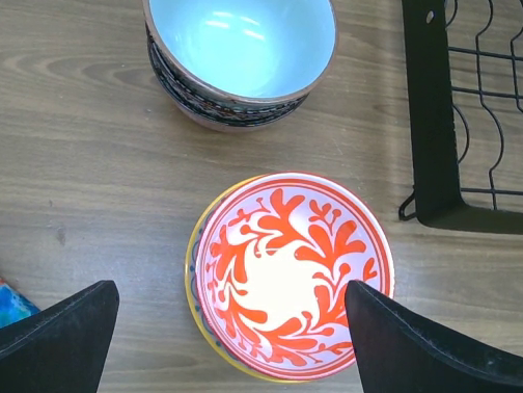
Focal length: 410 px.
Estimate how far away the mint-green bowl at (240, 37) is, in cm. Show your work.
Real span ≈ 11.2 cm
Edges: (148, 57), (331, 57)
Apparent span = 331 − 148 = 183 px
Depth = focal length × real span / apparent span = 410 × 11.2 / 183 = 25.1 cm
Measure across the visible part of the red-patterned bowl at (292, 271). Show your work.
Real span ≈ 11.8 cm
Edges: (232, 365), (338, 185)
Apparent span = √((338 − 232)² + (365 − 185)²) = 209 px
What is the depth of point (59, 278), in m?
0.279
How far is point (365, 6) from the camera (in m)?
0.368
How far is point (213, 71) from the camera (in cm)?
26.0
